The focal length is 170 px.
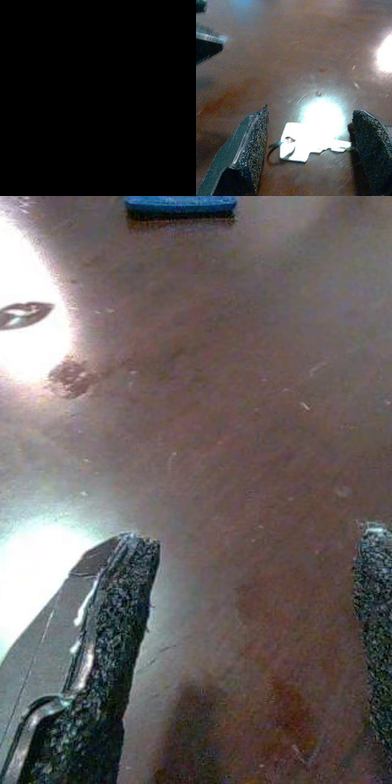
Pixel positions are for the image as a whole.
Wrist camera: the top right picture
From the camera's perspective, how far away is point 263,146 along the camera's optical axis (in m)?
0.094

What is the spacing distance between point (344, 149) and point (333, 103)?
36 millimetres

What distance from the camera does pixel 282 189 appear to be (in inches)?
3.47

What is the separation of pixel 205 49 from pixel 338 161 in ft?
0.314

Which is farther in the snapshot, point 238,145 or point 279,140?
point 279,140

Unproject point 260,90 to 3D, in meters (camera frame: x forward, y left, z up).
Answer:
(0.130, 0.026, 0.006)

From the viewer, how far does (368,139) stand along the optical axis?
85 millimetres

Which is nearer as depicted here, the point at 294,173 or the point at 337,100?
the point at 294,173

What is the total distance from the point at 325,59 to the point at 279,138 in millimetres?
88

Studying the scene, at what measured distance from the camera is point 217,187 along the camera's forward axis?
2.36 inches

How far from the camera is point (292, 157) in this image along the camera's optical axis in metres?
0.096

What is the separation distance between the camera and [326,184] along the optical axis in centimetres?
9.0

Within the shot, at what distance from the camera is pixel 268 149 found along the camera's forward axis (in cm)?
10.1

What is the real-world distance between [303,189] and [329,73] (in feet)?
0.305

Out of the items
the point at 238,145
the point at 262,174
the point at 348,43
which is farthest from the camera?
the point at 348,43

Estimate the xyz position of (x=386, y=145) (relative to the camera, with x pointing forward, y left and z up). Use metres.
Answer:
(0.070, -0.040, -0.020)

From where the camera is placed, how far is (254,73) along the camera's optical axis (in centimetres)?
14.0
